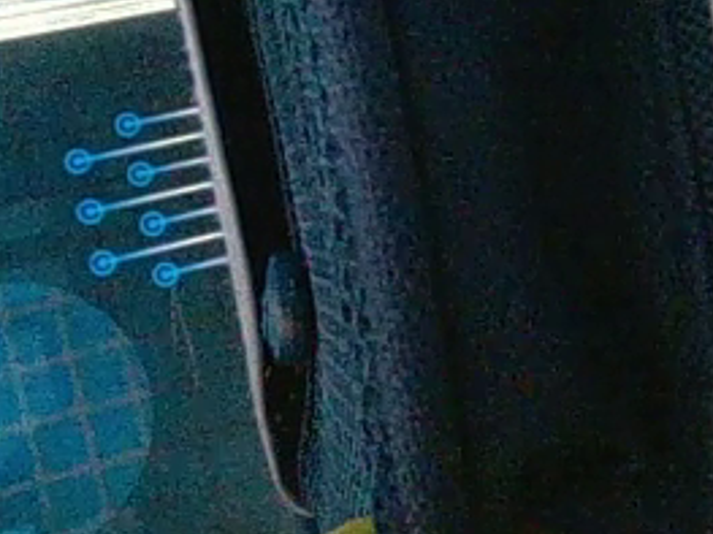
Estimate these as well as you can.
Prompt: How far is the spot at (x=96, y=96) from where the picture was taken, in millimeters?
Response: Somewhere near 760 millimeters.

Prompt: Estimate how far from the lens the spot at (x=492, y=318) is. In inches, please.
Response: Depth: 3.1 inches.

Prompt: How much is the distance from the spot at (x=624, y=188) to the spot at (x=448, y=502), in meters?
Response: The distance is about 0.028 meters.

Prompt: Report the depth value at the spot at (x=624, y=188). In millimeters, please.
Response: It's 82 millimeters away.

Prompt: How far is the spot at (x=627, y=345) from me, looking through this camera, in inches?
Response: Depth: 3.2 inches.

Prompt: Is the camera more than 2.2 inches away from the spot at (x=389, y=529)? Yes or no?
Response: yes

